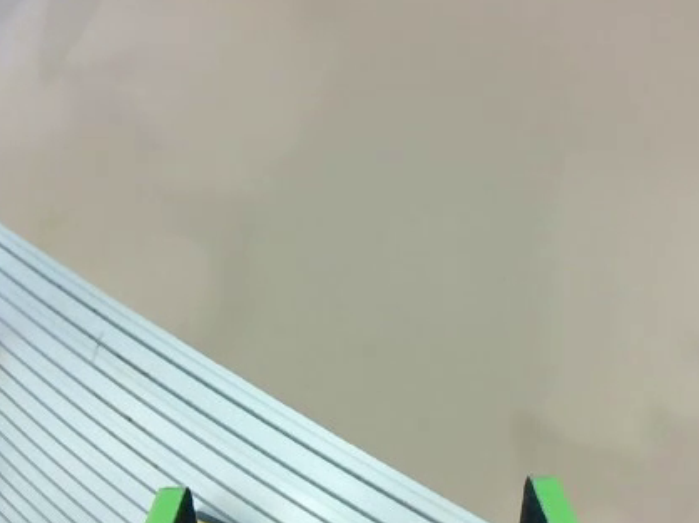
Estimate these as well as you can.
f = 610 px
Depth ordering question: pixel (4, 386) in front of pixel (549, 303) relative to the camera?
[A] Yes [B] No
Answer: [B] No
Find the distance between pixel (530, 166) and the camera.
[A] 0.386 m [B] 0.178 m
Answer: [A] 0.386 m
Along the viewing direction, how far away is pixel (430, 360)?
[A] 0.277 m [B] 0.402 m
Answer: [B] 0.402 m
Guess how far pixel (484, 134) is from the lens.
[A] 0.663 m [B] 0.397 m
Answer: [B] 0.397 m
